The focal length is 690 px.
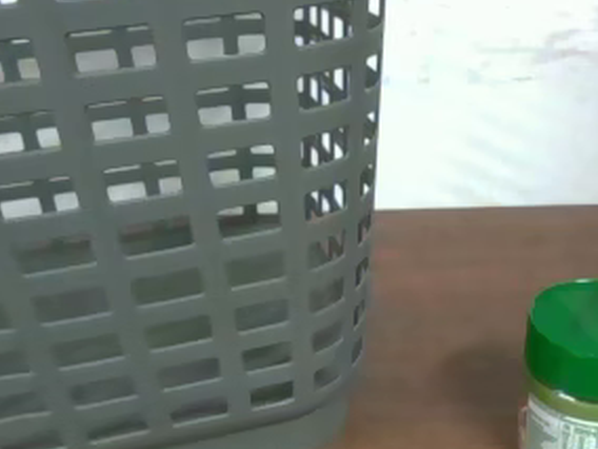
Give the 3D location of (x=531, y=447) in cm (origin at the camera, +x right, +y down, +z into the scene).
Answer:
(10.9, 10.4, 30.4)

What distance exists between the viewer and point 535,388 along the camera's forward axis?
0.960 ft

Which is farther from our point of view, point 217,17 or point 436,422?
point 436,422

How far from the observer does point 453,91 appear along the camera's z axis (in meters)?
0.58

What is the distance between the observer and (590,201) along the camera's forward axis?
23.53 inches

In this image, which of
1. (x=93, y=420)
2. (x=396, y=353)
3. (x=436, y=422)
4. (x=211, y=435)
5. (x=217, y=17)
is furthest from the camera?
(x=396, y=353)

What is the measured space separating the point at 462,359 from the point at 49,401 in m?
0.24

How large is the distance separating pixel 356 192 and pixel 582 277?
279mm

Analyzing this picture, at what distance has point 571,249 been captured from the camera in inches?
20.60

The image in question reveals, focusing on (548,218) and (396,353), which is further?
(548,218)

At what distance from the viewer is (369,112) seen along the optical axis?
26.7 cm

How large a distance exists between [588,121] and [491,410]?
12.36 inches

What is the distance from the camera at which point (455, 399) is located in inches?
14.70

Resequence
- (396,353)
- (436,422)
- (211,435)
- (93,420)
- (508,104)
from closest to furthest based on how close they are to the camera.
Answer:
(93,420)
(211,435)
(436,422)
(396,353)
(508,104)

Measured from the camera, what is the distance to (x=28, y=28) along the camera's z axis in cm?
21.4

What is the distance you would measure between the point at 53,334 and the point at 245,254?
8.0 centimetres

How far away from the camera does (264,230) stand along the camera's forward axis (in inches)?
10.73

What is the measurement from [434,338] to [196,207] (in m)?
0.23

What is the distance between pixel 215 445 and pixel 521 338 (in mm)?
208

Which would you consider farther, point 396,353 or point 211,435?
point 396,353

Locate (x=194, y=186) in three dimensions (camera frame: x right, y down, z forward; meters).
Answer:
(-0.037, -0.013, 0.252)

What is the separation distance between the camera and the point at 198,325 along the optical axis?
28.7cm

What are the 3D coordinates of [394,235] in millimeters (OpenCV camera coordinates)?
(83, 10, 580)
